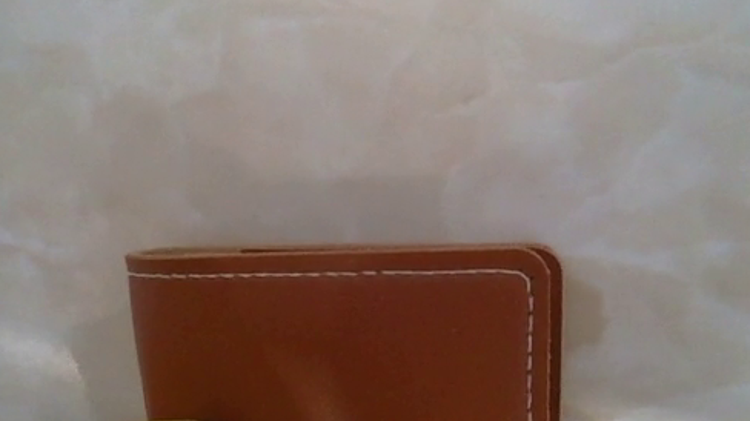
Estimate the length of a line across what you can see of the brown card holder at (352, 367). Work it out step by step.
True size ≈ 7.3 cm
Edges: (148, 411), (558, 411)
Apparent size = 558 - 148 = 410 px
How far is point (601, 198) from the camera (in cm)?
9.8
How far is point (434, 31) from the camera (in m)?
0.099
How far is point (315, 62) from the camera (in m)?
0.105
